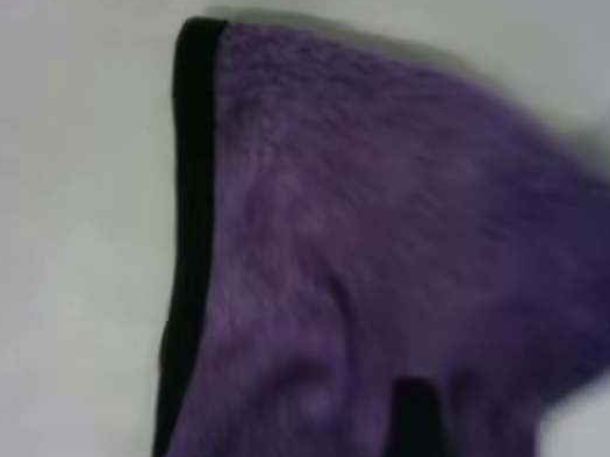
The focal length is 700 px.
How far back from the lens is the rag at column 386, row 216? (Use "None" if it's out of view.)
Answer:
Around 5.8 inches.
